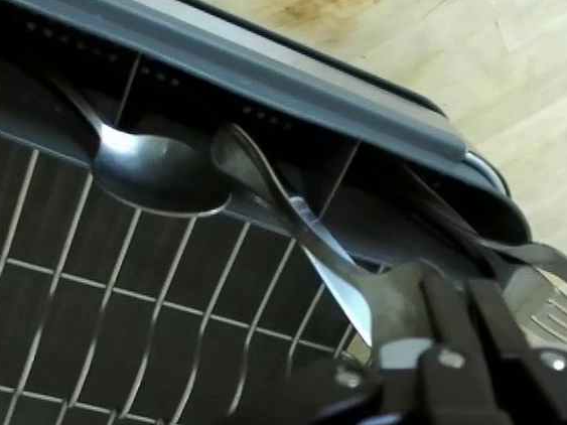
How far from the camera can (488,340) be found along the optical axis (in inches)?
5.40

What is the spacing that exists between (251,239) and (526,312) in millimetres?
167

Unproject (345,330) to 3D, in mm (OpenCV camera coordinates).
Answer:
(41, 78, 479)

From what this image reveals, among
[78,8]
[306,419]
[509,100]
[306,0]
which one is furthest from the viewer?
[509,100]

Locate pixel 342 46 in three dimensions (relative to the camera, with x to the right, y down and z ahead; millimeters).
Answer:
(36, -99, 447)

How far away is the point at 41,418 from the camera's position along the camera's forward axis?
0.48 meters

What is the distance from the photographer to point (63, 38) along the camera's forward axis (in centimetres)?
37.2

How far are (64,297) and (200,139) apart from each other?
0.551 ft

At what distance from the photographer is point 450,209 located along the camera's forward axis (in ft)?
1.18

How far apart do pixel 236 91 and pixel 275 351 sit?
23.2 cm

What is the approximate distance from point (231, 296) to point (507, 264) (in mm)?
178

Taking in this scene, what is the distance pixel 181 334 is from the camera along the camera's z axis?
0.46 meters

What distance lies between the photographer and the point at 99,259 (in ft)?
1.43

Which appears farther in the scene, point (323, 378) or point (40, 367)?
point (40, 367)

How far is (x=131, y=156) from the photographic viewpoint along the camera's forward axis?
300mm

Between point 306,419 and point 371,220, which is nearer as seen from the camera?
point 306,419

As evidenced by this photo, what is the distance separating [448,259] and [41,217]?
0.737ft

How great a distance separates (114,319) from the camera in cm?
45.2

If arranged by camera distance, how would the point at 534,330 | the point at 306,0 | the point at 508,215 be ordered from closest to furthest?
the point at 508,215
the point at 534,330
the point at 306,0

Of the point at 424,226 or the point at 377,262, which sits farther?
the point at 424,226

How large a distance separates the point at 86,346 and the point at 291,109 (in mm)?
239

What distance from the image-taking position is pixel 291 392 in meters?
0.12

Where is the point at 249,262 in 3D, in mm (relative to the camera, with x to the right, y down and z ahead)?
(-20, 30, 448)
